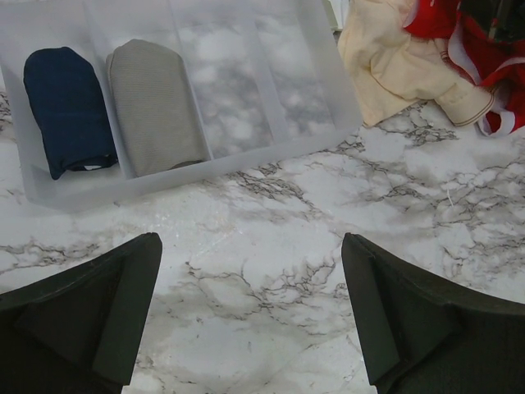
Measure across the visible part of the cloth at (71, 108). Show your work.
Physical size ≈ 5.7 cm
Opposite edges: (35, 119), (103, 100)
Apparent size = √((103 - 35)² + (119 - 100)²) = 71 px
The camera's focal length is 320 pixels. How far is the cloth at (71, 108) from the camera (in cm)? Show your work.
Distance from the camera = focal length · physical size / apparent size = 320 · 5.7 / 71 = 25.7 cm
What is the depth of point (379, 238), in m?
0.342
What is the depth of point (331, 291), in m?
0.324
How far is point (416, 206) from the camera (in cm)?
35.5
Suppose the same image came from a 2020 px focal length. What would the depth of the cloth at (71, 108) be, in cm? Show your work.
Distance from the camera = focal length · physical size / apparent size = 2020 · 5.7 / 71 = 162.2 cm
